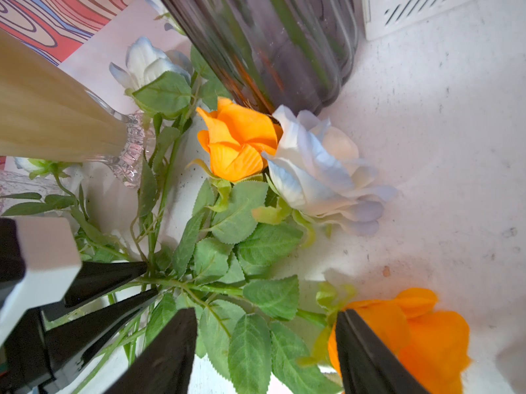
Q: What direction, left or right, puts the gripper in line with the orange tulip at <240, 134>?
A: Left.
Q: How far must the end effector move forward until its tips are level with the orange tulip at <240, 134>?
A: 0.097 metres.
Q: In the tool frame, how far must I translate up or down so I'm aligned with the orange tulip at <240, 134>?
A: 0.054 metres up.
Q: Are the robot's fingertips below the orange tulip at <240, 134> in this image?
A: Yes.
